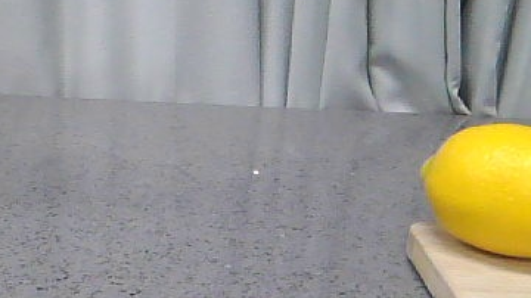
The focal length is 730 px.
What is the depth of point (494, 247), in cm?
35.0
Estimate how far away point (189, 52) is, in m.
0.707
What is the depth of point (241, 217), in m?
0.446
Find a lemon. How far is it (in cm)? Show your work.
Pixel: (524, 189)
Opposite edges: (524, 126), (524, 257)
Size in pixels = 257 - 126 = 131 px
Actual size ≈ 6.3 cm
Distance = focal length × actual size / size in pixels = 730 × 6.3 / 131 = 35.1 cm
